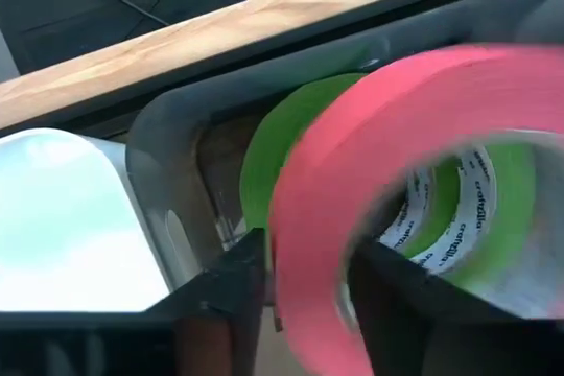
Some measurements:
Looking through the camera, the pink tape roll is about 0.08 meters away.
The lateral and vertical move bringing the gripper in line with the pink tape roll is 0.04 meters to the right and 0.05 meters up.
